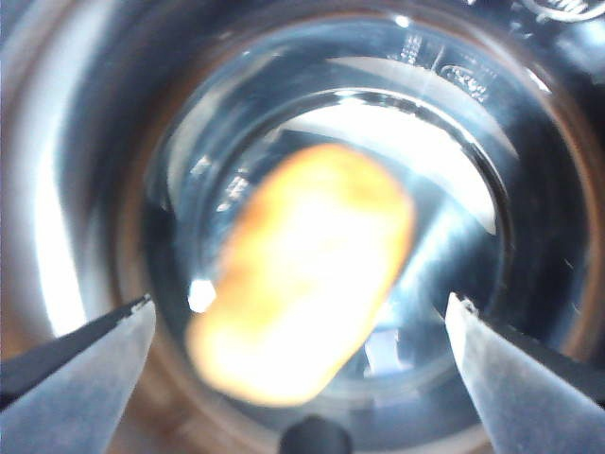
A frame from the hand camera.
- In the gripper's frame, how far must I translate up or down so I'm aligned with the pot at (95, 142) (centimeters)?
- It's 4.4 centimeters up in the gripper's frame.
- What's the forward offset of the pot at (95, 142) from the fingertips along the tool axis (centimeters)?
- Estimated 4.3 centimeters.
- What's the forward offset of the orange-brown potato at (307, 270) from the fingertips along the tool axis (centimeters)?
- Estimated 3.3 centimeters.
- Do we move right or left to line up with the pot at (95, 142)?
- Left, as far as I can tell.
